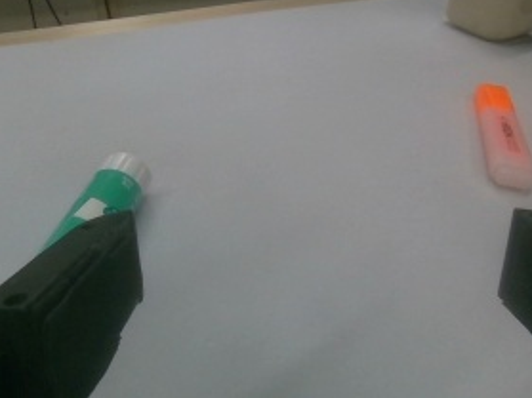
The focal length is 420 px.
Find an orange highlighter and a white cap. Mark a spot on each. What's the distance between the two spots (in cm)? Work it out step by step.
Orange highlighter: pixel (508, 159), depth ~ 24.5 cm
White cap: pixel (124, 162), depth ~ 20.6 cm
Offset across the image ~ 21.3 cm
Depth offset = 24.5 - 20.6 = 3.9 cm
Total distance = sqrt(offset across the image**2 + depth offset**2) = sqrt(21.3**2 + 3.9**2) = 21.7 cm
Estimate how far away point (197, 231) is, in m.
0.207
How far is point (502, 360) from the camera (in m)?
0.164
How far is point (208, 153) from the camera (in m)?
0.254
